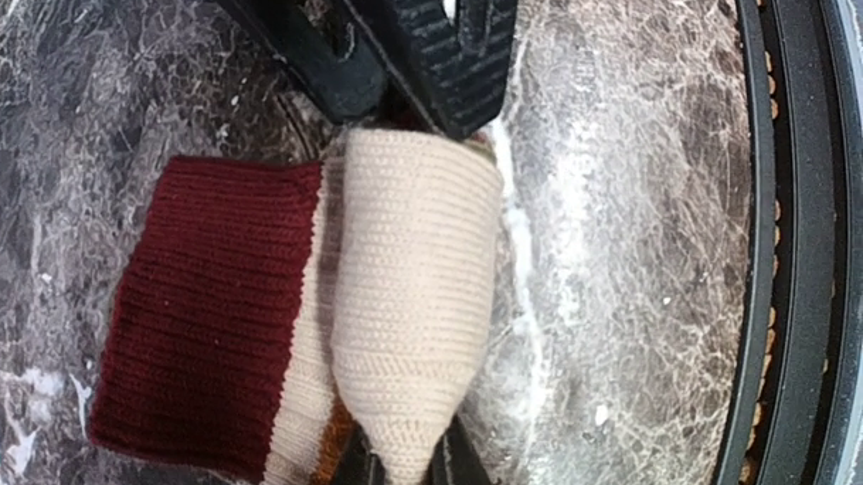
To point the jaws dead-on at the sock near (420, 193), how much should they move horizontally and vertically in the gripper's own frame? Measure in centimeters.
0.2 to the right, 4.7 up
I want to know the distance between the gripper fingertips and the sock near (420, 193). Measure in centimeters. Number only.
4.9
